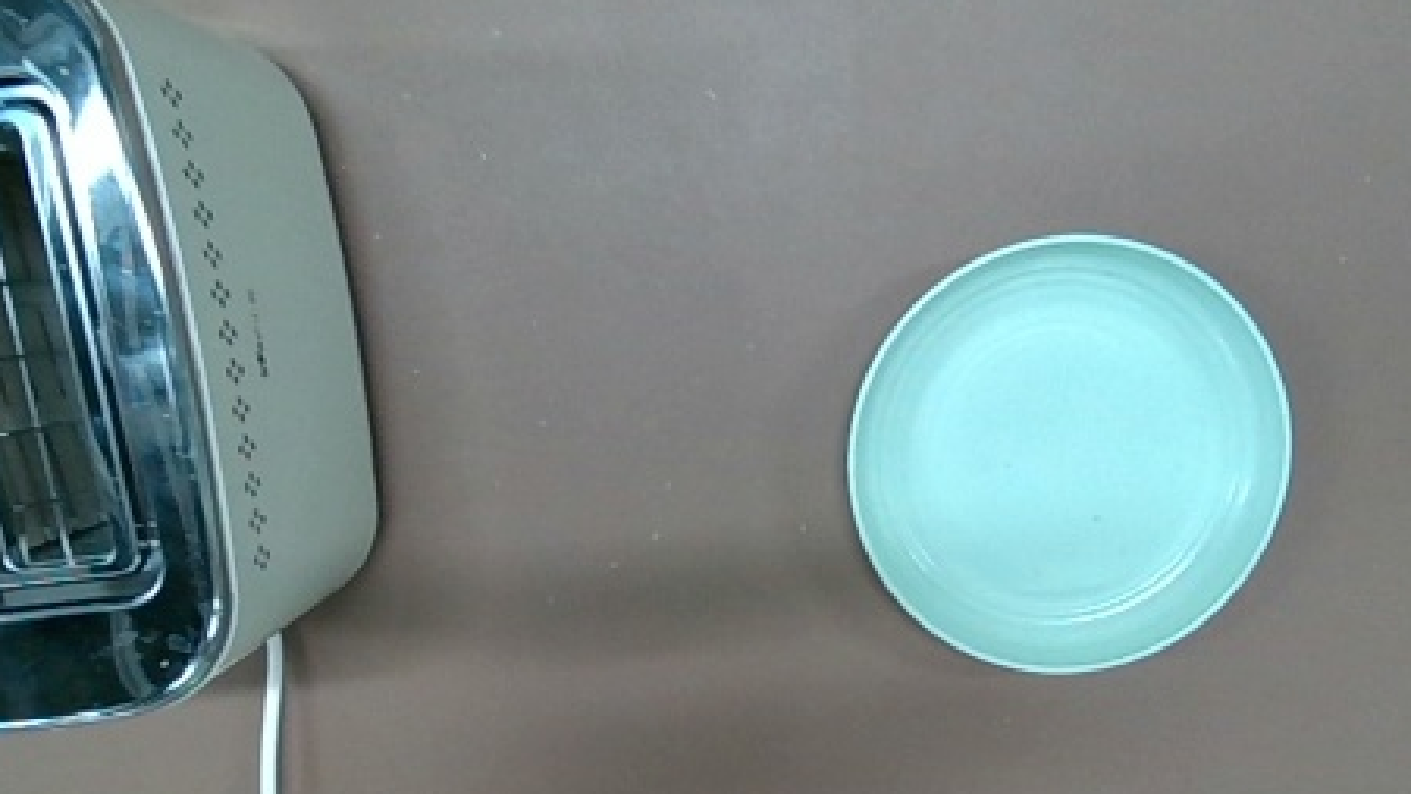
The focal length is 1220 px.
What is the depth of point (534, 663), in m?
0.59
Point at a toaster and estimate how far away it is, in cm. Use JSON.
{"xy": [95, 183], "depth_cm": 37.0}
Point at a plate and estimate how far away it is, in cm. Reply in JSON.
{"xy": [1070, 422], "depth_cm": 55.9}
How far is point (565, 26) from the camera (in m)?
0.53
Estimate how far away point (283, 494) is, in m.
0.45
